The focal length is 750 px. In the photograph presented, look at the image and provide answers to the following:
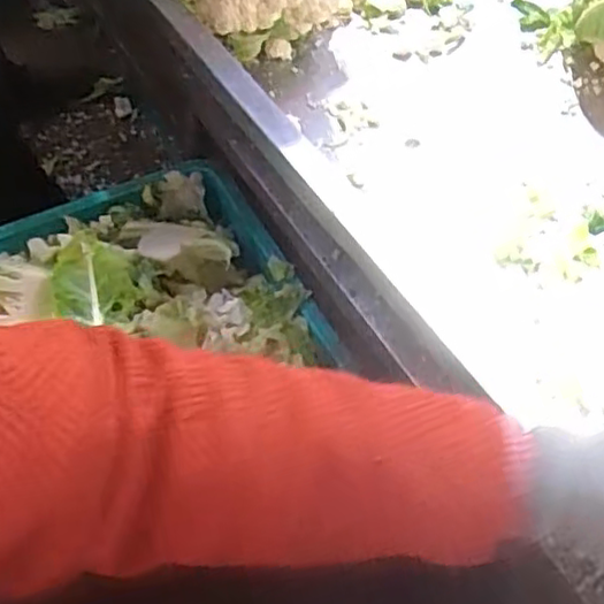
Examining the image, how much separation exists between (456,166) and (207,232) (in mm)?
254

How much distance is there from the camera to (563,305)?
24.15 inches

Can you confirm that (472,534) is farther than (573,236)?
No

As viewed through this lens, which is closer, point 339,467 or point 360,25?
point 339,467

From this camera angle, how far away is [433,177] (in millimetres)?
690

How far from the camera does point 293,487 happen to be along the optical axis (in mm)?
350

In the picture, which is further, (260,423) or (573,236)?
(573,236)

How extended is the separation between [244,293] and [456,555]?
0.405 m

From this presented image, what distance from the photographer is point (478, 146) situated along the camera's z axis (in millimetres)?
724

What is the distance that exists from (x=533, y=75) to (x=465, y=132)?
0.136 m

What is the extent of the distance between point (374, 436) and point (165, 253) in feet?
1.373

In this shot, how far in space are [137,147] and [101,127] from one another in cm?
8.9

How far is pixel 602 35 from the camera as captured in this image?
0.728 meters

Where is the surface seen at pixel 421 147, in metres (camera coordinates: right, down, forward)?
(0.120, -0.154, 0.727)

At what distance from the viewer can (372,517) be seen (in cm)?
35.5

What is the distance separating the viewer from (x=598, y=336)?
0.596 metres

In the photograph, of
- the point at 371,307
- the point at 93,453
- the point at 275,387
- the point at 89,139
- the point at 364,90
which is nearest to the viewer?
the point at 93,453

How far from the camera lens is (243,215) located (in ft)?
2.754

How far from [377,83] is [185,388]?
517 millimetres

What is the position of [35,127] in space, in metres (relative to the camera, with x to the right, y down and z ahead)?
(-0.449, -0.297, 1.256)

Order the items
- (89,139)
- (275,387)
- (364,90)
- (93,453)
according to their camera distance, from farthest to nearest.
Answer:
(89,139), (364,90), (275,387), (93,453)

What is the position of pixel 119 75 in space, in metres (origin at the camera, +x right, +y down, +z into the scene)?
(-0.315, -0.391, 1.263)

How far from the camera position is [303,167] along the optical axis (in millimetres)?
624
